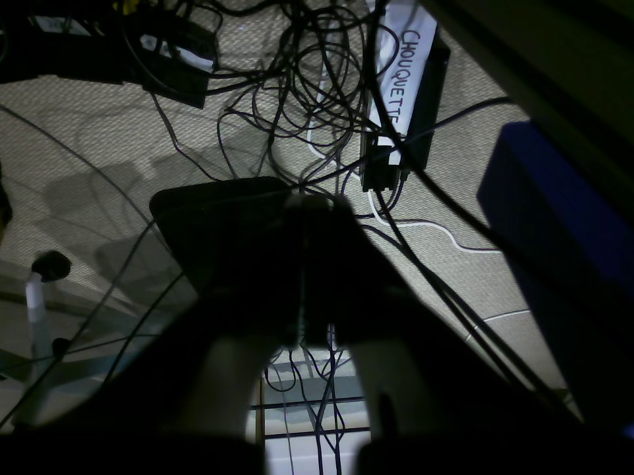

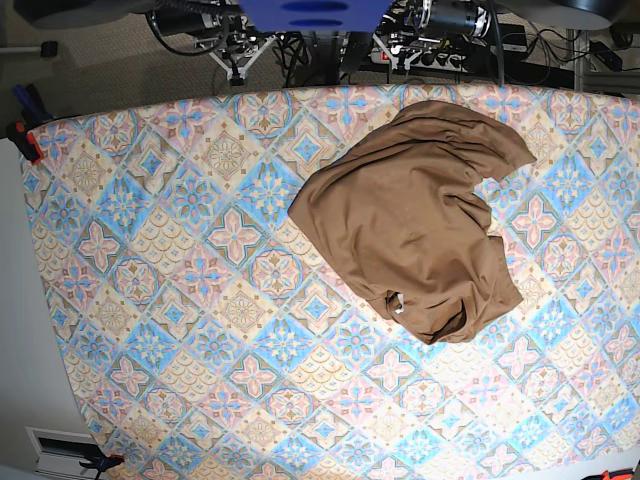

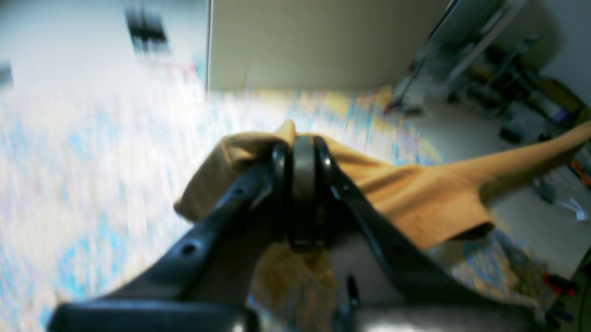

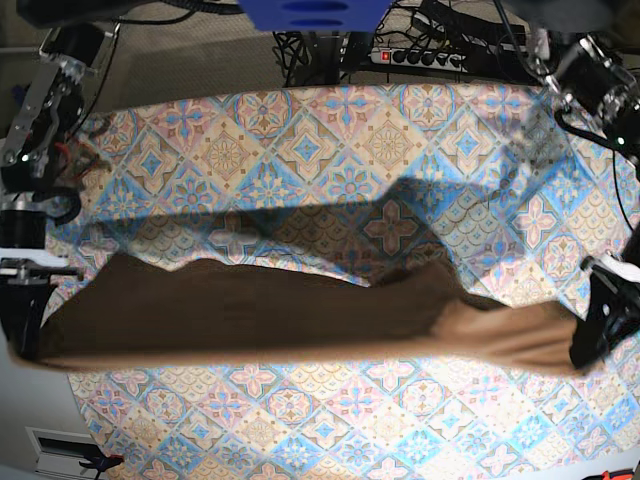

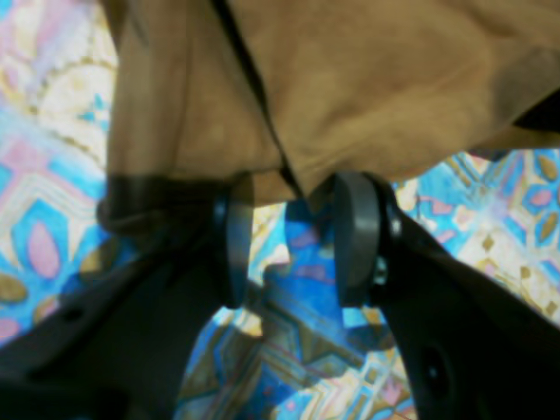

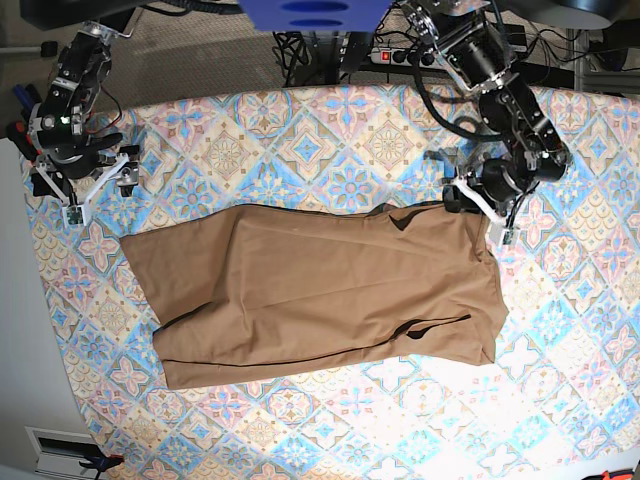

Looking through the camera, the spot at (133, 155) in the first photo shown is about 80.8 cm away.
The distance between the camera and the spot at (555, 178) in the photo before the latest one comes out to 16.6 cm.
